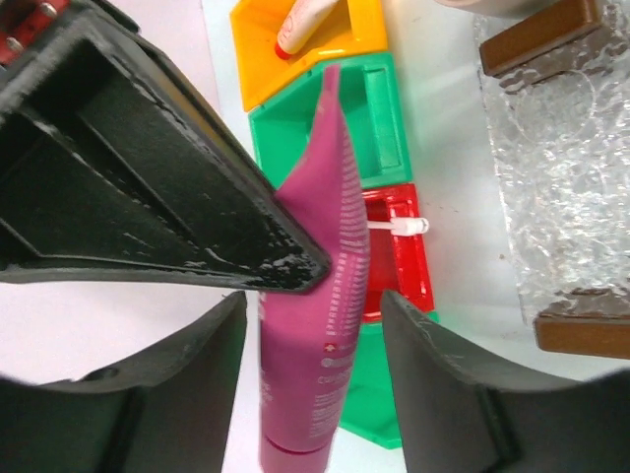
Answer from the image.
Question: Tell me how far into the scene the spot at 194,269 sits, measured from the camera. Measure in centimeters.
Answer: about 10.6 cm

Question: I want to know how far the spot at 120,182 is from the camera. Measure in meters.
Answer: about 0.096 m

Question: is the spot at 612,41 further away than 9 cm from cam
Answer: yes

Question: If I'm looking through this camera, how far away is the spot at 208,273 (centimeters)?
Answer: about 10.7 cm

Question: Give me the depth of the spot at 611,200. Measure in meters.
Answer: about 0.258 m

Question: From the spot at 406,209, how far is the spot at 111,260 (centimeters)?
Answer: about 28.6 cm

